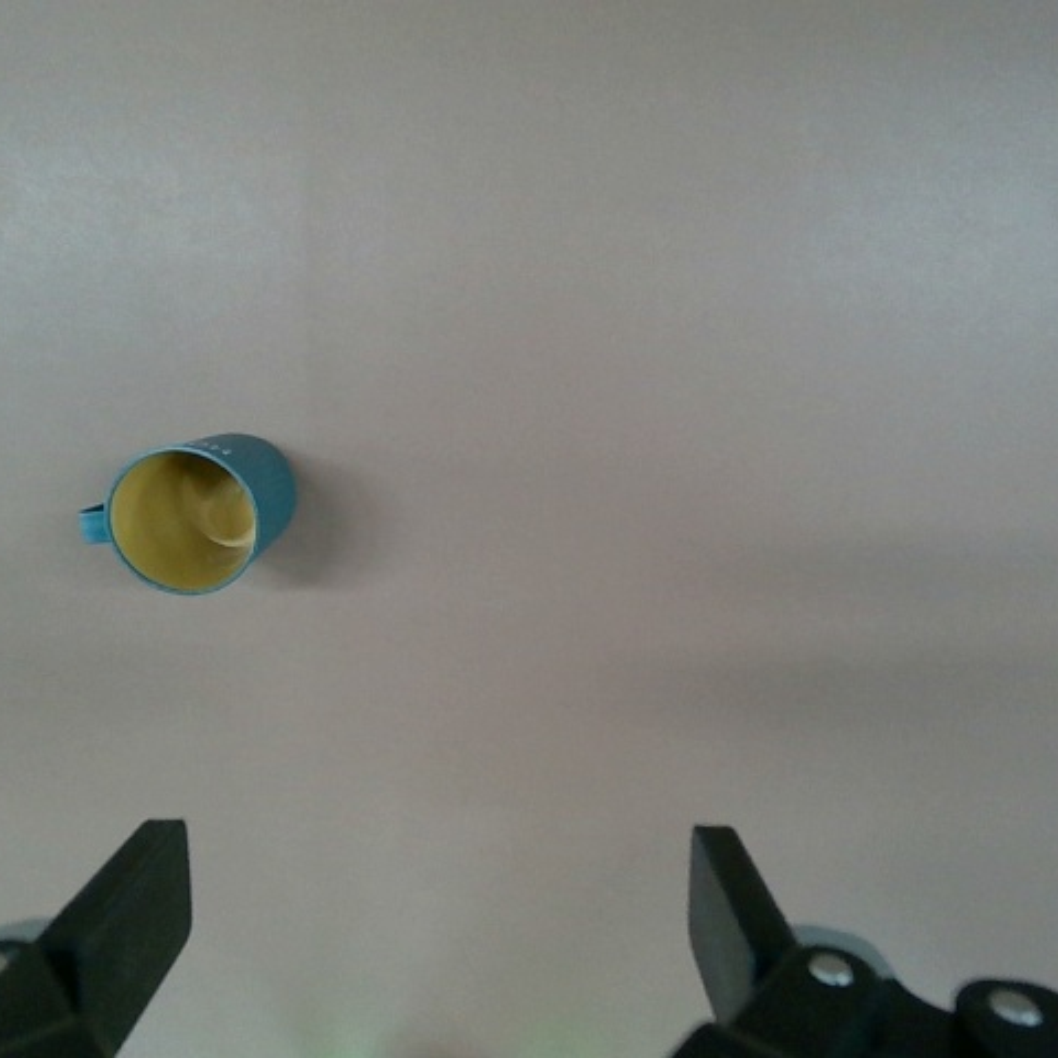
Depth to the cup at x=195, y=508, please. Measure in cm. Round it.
55 cm
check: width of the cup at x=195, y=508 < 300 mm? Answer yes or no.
Yes
